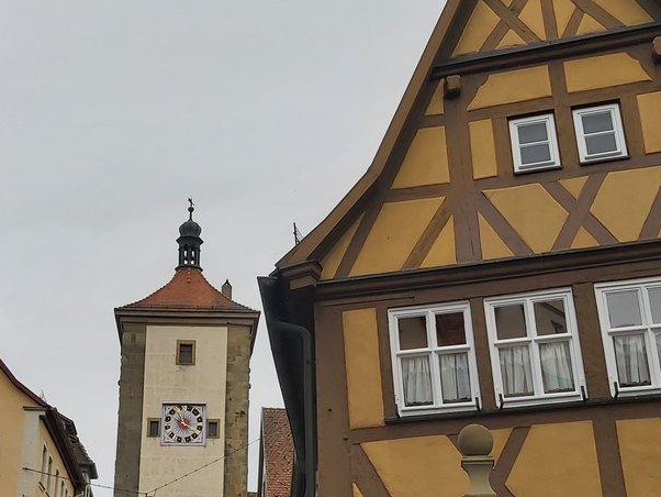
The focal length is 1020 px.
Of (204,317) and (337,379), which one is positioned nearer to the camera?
(337,379)

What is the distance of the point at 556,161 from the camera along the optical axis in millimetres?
12943

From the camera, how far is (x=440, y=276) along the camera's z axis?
1242 centimetres

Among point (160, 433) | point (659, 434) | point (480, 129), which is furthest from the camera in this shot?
point (160, 433)

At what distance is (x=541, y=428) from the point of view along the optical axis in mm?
11422

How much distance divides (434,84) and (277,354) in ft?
14.1

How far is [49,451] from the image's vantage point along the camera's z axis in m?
30.3

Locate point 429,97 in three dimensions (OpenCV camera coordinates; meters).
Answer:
(1.29, -1.97, 13.72)

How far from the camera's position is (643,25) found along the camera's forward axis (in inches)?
524

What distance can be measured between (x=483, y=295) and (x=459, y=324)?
1.47 feet

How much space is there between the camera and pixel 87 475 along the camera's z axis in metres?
43.4

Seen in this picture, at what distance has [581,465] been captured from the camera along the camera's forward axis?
440 inches

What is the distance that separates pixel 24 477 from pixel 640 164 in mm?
19806

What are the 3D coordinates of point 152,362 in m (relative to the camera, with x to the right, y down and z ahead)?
(-7.72, 4.92, 43.69)

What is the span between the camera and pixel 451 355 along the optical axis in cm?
1208

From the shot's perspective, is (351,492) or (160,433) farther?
(160,433)

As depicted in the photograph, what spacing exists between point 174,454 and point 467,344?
32.1m

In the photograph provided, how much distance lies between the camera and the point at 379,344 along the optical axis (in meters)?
12.4

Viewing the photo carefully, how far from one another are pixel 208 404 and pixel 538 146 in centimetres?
3199

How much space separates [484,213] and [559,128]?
1.47m

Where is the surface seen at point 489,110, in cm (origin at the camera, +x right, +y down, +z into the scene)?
(202, -175, 1347)

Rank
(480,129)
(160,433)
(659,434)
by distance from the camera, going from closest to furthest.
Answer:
(659,434) < (480,129) < (160,433)

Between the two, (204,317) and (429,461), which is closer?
(429,461)
